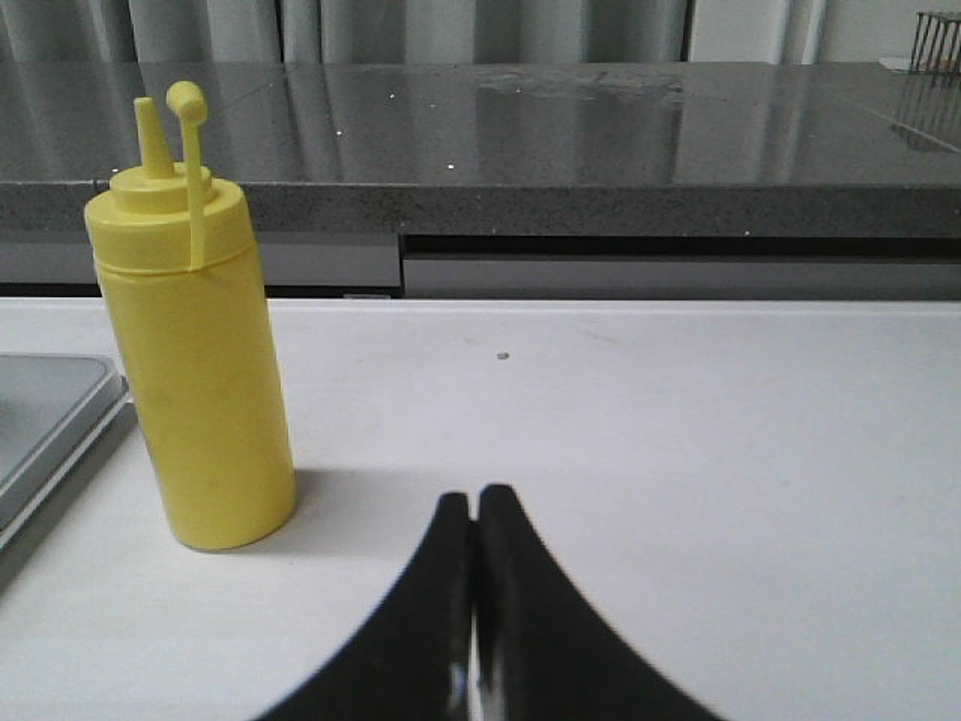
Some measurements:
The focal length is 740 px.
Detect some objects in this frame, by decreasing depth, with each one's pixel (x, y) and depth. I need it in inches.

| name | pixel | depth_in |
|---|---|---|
| black wire rack | [937, 45] | 38.1 |
| gray metal tray | [53, 409] | 15.5 |
| yellow mustard bottle | [177, 260] | 11.1 |

